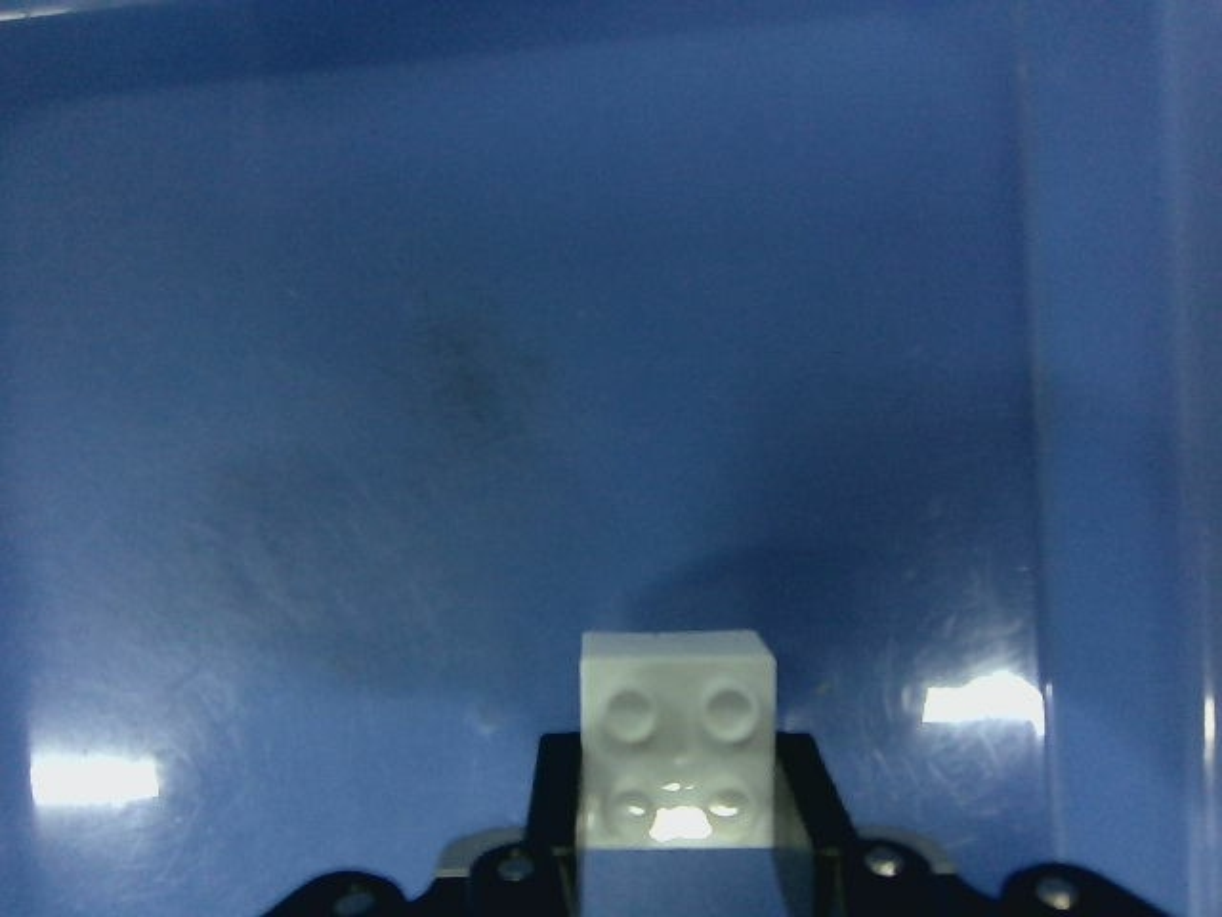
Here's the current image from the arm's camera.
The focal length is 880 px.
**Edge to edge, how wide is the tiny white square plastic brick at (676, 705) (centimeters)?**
3 centimeters

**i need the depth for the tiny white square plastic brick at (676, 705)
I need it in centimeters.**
15 centimeters

